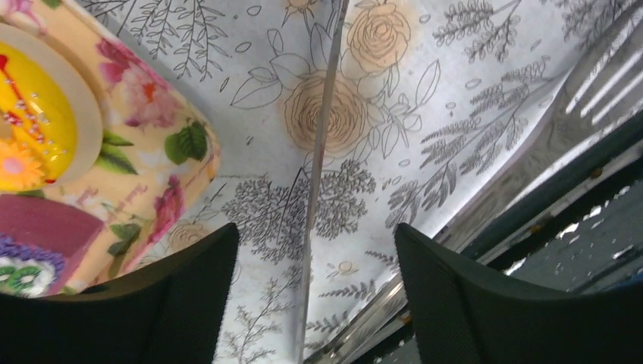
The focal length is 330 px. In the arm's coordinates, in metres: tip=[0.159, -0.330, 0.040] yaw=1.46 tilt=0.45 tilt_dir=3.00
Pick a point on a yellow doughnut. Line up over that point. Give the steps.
Yellow doughnut: at (39, 143)
Where the gripper would land: (318, 199)
Gap right in the picture ~ -0.108 m
Gap up in the picture ~ 0.041 m
Picture right, in the arm's axes = (cos(yaw), sin(yaw)) = (cos(1.46), sin(1.46)) = (0.111, 0.994)
Picture up, in the arm's axes = (-sin(yaw), cos(yaw)) = (-0.994, 0.111)
Move = gap right * picture right + gap up * picture up = -0.108 * (0.111, 0.994) + 0.041 * (-0.994, 0.111) = (-0.053, -0.103) m
Target = tip + move = (0.159, -0.330) + (-0.053, -0.103) = (0.106, -0.433) m
Length of the move = sqrt((-0.053)**2 + (-0.103)**2) = 0.116 m
Lined up to begin with (within 0.02 m)? 0.116 >= 0.02, so no
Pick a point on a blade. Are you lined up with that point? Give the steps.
Blade: at (329, 86)
Where the gripper would land: (318, 199)
Gap right in the picture ~ 0.006 m
Gap up in the picture ~ 0.058 m
Picture right, in the arm's axes = (cos(yaw), sin(yaw)) = (cos(1.46), sin(1.46)) = (0.111, 0.994)
Picture up, in the arm's axes = (-sin(yaw), cos(yaw)) = (-0.994, 0.111)
Move = gap right * picture right + gap up * picture up = 0.006 * (0.111, 0.994) + 0.058 * (-0.994, 0.111) = (-0.057, 0.012) m
Target = tip + move = (0.159, -0.330) + (-0.057, 0.012) = (0.102, -0.318) m
Length of the move = sqrt((-0.057)**2 + 0.012**2) = 0.058 m
Lined up (within 0.02 m)? 0.058 >= 0.02, so no
